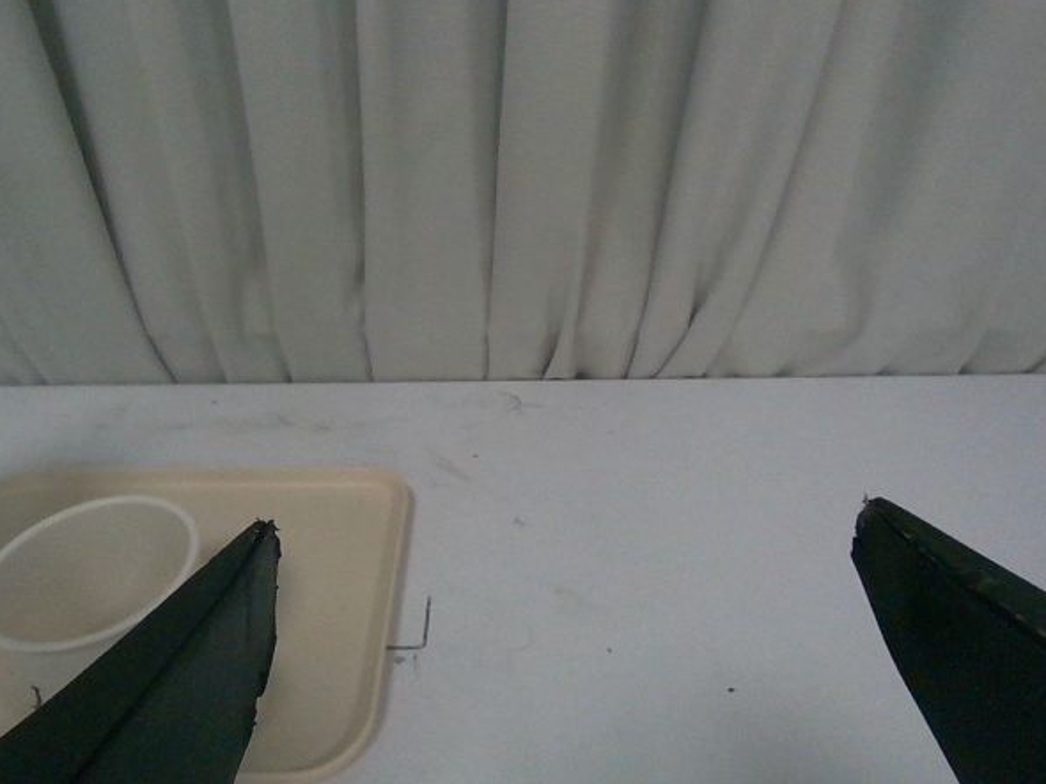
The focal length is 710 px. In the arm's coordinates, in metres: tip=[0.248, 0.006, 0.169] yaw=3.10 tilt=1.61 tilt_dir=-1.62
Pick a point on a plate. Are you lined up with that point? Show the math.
Plate: pixel (339, 644)
Where the gripper would land if lowered straight down: below the image
Gap right in the image ≈ -0.090 m
Gap up in the image ≈ 0.196 m
Image right, in the arm's axes = (cos(yaw), sin(yaw)) = (cos(3.10), sin(3.10)) = (-0.999, 0.042)
Image up, in the arm's axes = (-sin(yaw), cos(yaw)) = (-0.042, -0.999)
Move = gap right * image right + gap up * image up = -0.090 * (-0.999, 0.042) + 0.196 * (-0.042, -0.999) = (0.082, -0.200) m
Goal = tip + move = (0.248, 0.006) + (0.082, -0.200) = (0.330, -0.194) m
Length of the move = sqrt(0.082^2 + (-0.200)^2) = 0.216 m
Lined up (within 0.02 m)? 0.216 >= 0.02, so no
